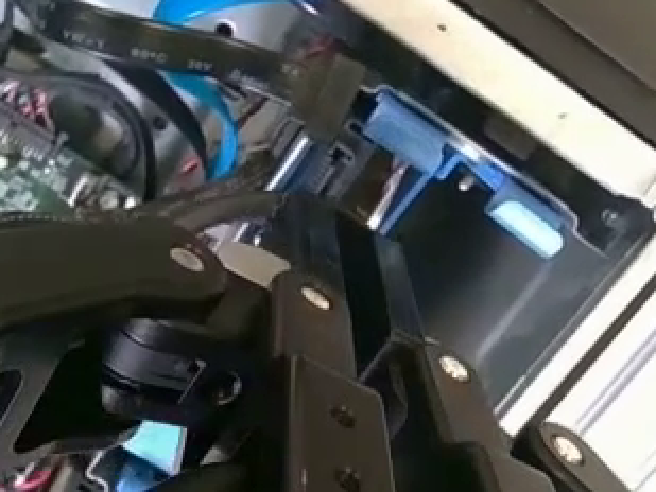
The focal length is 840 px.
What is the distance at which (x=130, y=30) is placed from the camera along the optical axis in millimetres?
134

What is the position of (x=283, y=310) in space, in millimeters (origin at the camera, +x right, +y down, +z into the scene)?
(-6, 9, 118)

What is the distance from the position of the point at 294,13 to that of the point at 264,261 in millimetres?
104

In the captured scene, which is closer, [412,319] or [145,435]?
[412,319]

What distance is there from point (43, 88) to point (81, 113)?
1.8cm

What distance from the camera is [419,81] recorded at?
174mm

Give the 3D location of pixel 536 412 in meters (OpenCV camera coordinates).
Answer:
(0.044, 0.035, 0.178)

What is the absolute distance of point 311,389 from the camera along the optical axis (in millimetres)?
97

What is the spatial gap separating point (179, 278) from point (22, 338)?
0.03 meters

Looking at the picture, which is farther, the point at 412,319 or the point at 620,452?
the point at 620,452

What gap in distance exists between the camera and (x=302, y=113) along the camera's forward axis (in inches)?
5.54

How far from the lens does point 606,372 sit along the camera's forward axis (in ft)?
1.16

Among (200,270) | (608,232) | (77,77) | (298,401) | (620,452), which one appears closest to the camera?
(298,401)

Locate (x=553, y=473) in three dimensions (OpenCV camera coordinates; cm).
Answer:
(3.1, 3.1, 11.5)

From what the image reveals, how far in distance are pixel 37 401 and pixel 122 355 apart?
1.2 centimetres

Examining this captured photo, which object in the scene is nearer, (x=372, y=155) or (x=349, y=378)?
(x=349, y=378)

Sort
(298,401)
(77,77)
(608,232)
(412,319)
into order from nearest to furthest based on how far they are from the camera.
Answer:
(298,401)
(412,319)
(608,232)
(77,77)

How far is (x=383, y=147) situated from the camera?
6.81 inches

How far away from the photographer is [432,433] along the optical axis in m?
0.11

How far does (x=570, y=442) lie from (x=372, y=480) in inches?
1.88

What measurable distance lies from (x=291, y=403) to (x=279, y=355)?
0.045ft

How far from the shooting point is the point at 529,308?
0.656ft

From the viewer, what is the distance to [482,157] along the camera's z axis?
179mm
